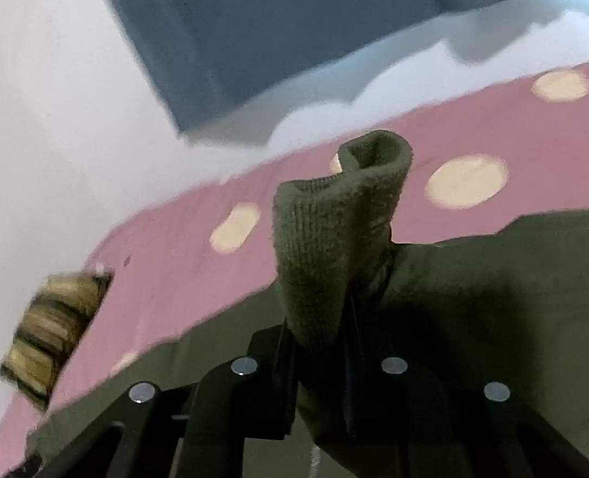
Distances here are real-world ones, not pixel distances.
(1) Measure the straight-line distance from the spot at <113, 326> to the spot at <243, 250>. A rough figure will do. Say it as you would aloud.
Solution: thirty-four centimetres
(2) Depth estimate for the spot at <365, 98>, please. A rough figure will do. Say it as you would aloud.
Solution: seventy centimetres
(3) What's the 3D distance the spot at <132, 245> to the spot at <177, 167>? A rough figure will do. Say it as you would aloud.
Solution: twenty-eight centimetres
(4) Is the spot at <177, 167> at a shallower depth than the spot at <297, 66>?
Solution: no
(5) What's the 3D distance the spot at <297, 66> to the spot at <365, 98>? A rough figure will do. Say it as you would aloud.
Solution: nineteen centimetres
